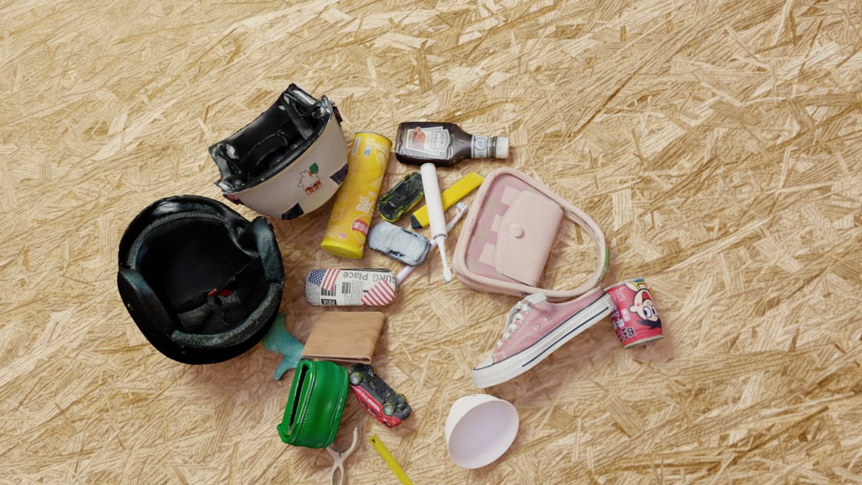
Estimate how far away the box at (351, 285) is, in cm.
103.0
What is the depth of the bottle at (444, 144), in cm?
107.2
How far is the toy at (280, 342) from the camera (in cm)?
102.3
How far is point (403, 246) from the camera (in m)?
1.012
